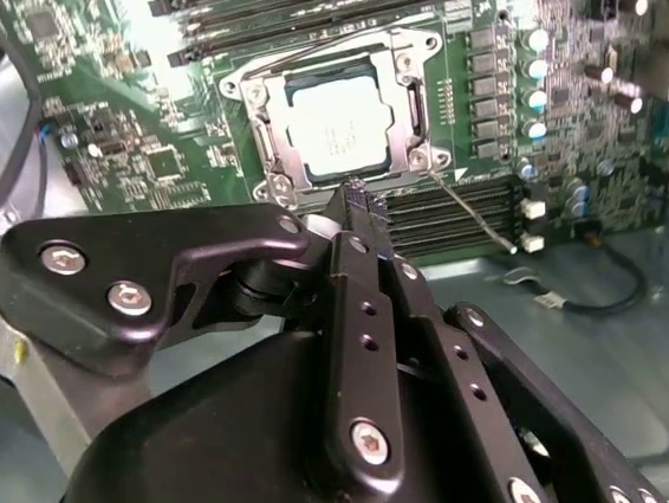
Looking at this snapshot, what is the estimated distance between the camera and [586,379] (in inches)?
7.56

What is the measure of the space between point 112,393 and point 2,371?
22mm

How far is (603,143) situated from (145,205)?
9.37 inches

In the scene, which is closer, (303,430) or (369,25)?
(303,430)

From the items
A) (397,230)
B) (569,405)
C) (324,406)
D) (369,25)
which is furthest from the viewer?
(397,230)

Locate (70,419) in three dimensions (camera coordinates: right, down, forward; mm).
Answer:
(-36, 23, 63)

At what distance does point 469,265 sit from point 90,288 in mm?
230

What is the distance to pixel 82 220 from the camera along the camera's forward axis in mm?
78

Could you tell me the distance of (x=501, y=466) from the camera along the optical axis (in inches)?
2.74

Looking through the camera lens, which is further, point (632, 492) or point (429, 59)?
point (429, 59)

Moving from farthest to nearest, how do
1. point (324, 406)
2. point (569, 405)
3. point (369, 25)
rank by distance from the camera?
point (369, 25) → point (569, 405) → point (324, 406)

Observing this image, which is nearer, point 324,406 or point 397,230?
point 324,406

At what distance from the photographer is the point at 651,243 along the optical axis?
24.6 centimetres

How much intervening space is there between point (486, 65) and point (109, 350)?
0.201 meters

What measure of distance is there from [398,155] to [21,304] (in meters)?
0.188

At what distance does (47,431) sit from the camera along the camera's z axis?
0.068 meters

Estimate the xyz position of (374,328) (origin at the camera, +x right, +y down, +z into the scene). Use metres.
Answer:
(0.007, 0.014, 0.087)

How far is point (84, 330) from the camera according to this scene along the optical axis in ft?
0.210

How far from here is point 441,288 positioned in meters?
0.261

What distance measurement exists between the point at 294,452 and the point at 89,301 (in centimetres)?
3.6

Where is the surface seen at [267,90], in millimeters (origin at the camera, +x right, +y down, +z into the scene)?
(-31, -74, 213)

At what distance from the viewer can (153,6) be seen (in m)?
0.199

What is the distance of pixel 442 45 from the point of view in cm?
21.0
